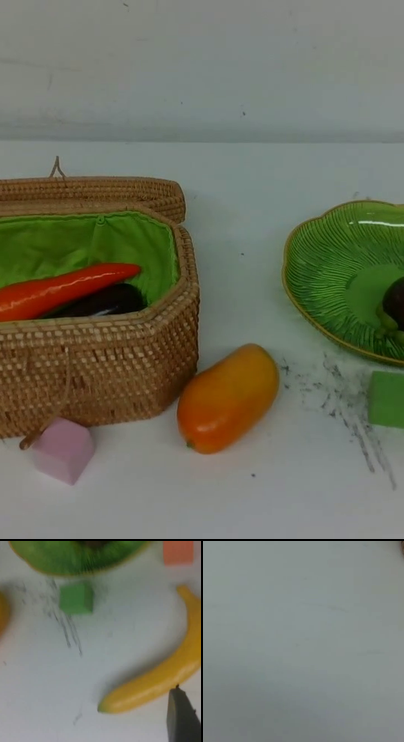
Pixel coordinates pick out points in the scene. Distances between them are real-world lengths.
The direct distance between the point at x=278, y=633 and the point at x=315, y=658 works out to 2.3 centimeters.
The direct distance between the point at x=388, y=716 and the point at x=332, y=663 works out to 3.8 centimeters.
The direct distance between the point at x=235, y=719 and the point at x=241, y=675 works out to 2.4 centimeters.
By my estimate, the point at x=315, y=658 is 25.2 centimeters from the camera.
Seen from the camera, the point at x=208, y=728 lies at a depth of 21.3 centimeters.
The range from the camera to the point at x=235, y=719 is 21.9 centimeters.
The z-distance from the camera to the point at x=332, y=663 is 25.3 centimeters.
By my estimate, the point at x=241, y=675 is 23.5 centimeters from the camera.
